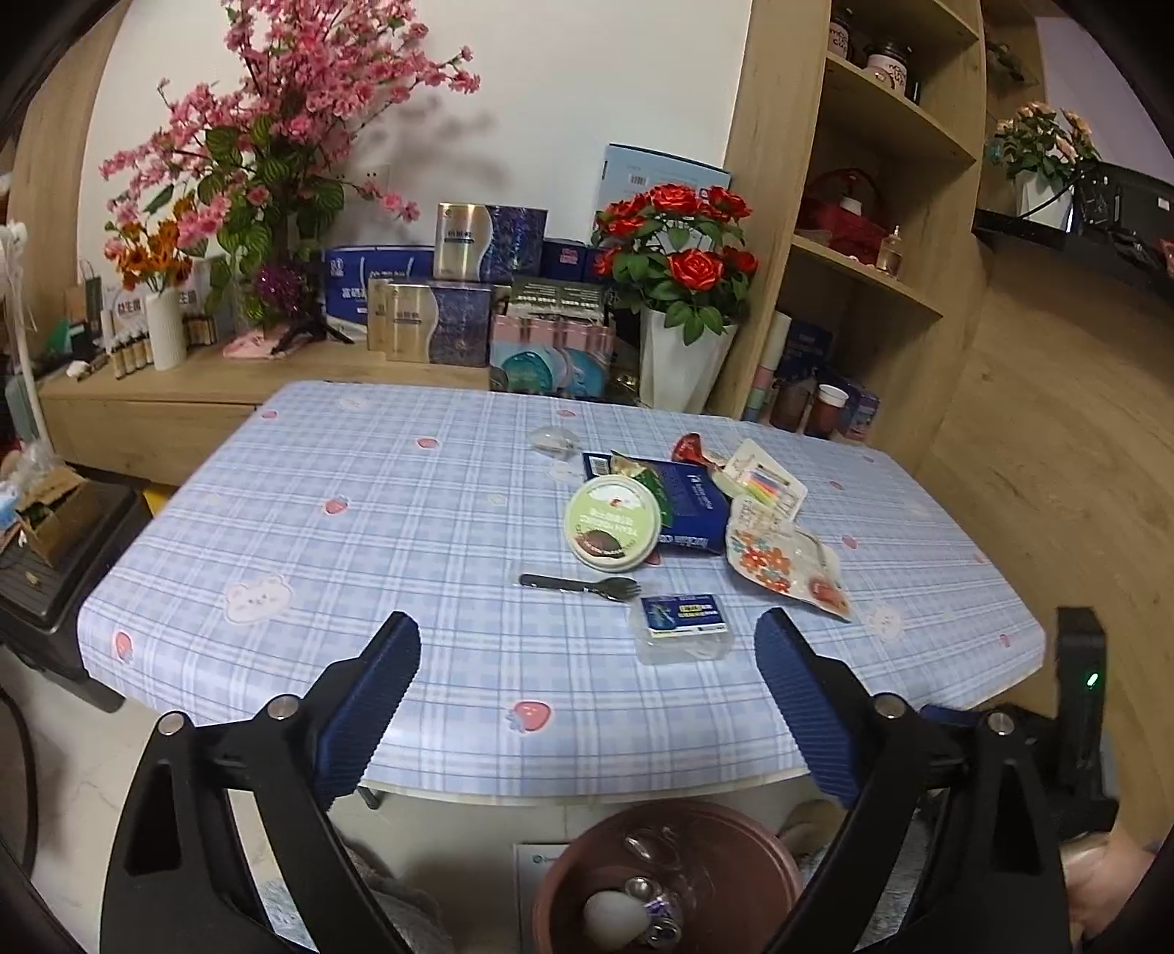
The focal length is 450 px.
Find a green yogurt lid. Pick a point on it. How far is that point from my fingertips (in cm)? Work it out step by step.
Where the fingertips would meet: pixel (583, 606), depth ~ 13.1 cm
Green yogurt lid: pixel (613, 514), depth ~ 40.3 cm
Forward = object depth - fingertip depth = 40.3 - 13.1 = 27.2 cm
Right of the fingertips ~ 2.7 cm
Down from the fingertips ~ -1.1 cm
Total distance = sqrt(forward**2 + right**2 + down**2) = sqrt(27.2**2 + 2.7**2 + (-1.1)**2) = 27.4 cm
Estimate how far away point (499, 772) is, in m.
0.247
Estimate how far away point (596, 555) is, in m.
0.397
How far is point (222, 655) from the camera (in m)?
0.244
